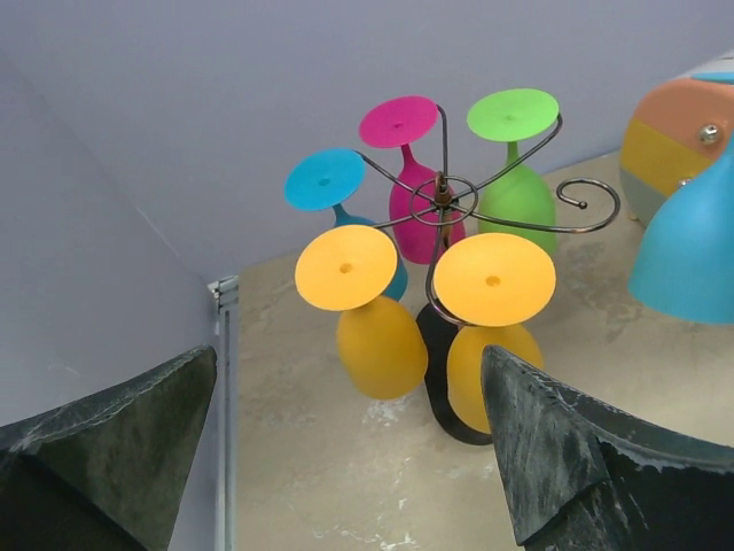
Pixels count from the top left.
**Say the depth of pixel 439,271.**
30cm

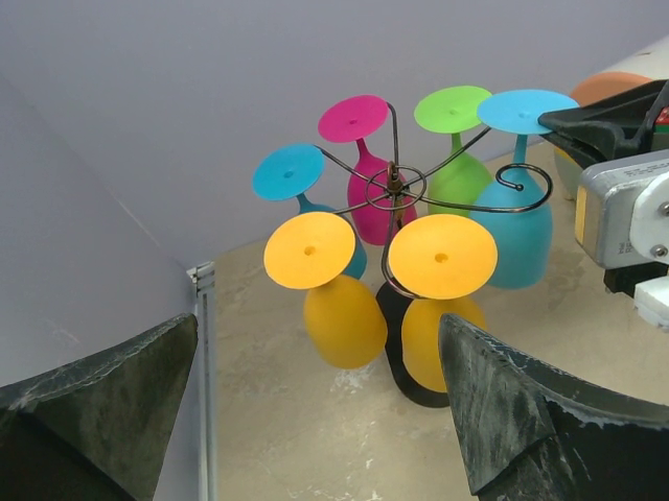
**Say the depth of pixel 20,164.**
50cm

